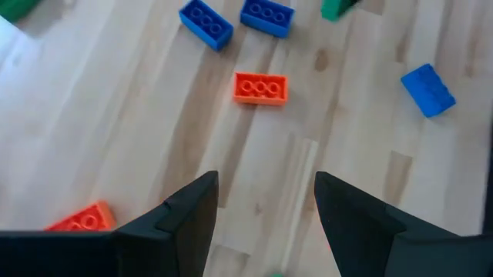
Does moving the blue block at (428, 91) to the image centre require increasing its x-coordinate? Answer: no
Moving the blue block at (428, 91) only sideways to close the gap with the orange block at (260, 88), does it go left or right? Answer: left
